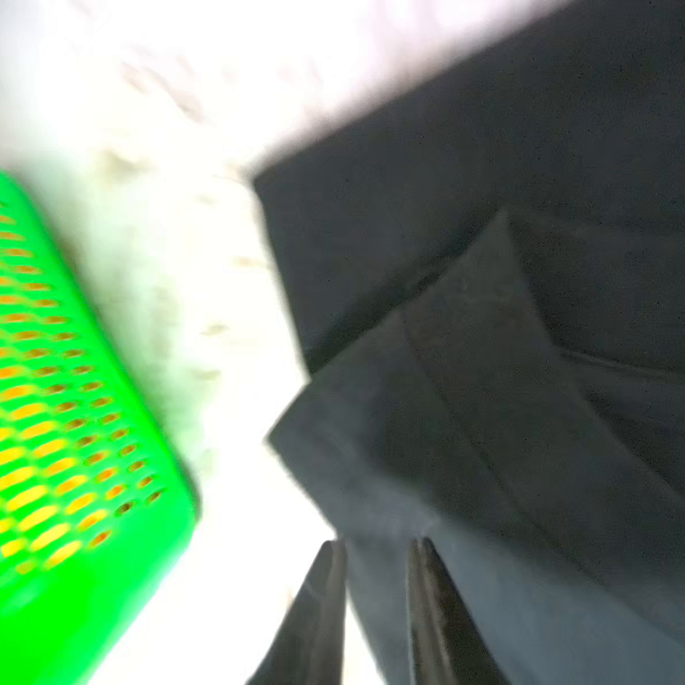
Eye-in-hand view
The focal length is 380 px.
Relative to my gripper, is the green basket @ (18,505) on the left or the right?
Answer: left
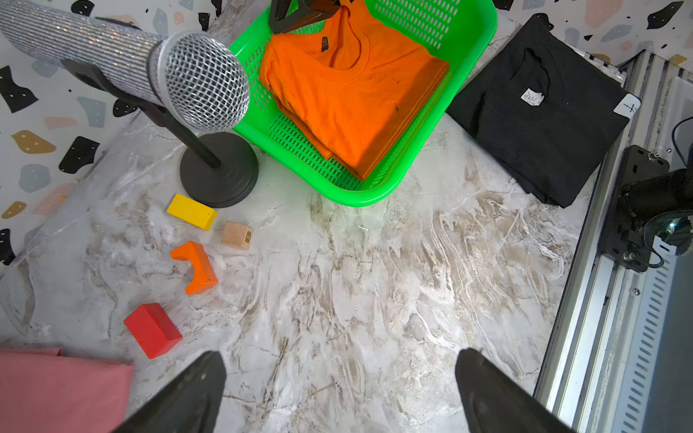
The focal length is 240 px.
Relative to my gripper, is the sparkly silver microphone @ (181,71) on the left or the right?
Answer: left
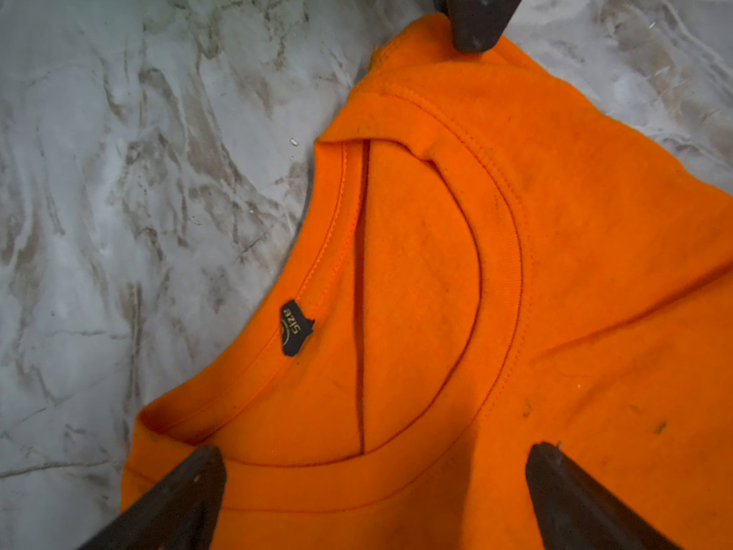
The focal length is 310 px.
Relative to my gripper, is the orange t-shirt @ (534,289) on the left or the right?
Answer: right
